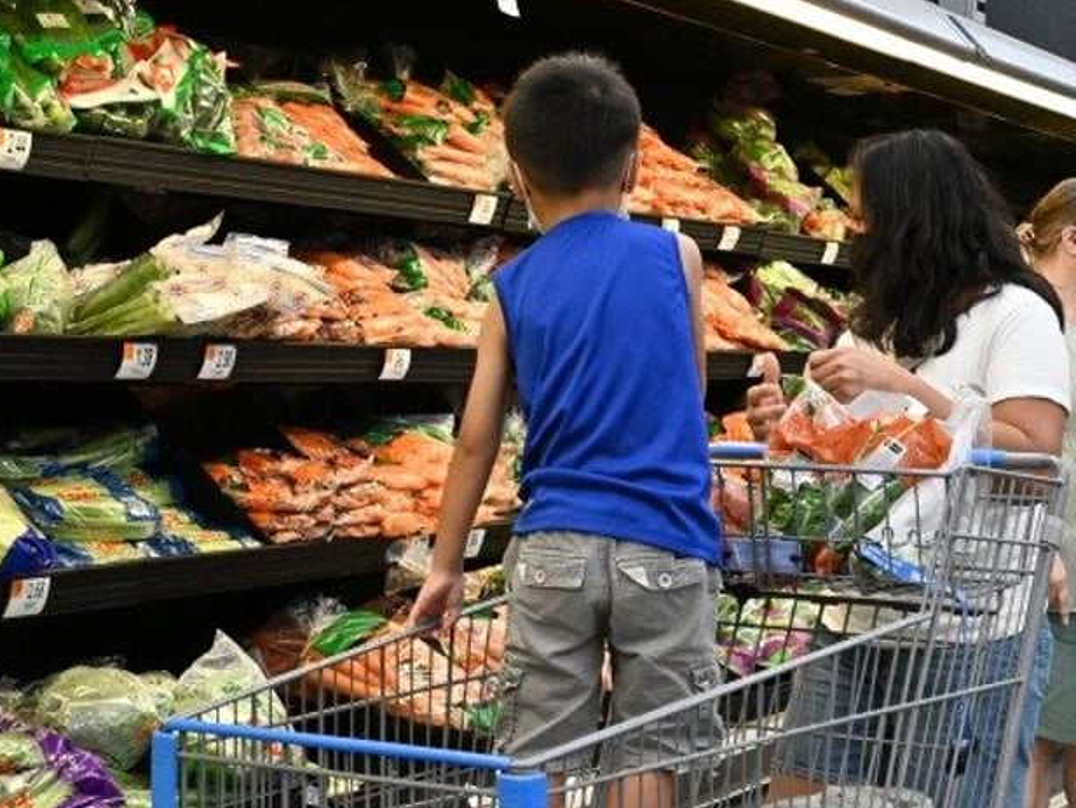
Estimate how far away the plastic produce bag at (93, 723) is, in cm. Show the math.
Endpoints: (31, 688), (146, 755)
True span ≈ 22.5 cm
Apparent span = √((146 - 31)² + (755 - 688)²) = 133 px
Focal length ≈ 2250 px
Depth = focal length × true span / apparent span = 2250 × 22.5 / 133 = 380.6 cm
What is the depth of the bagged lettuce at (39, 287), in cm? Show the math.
Endpoints: (40, 240), (40, 335)
True span ≈ 15.6 cm
Apparent span = 335 - 240 = 95 px
Depth = focal length × true span / apparent span = 2250 × 15.6 / 95 = 369.5 cm
